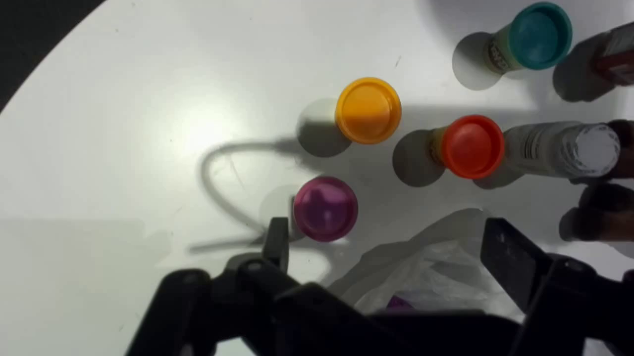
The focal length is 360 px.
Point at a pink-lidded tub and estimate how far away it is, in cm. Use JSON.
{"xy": [326, 208], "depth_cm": 28.4}
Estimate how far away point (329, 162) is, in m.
0.34
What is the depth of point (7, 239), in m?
0.31
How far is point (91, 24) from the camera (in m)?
0.30
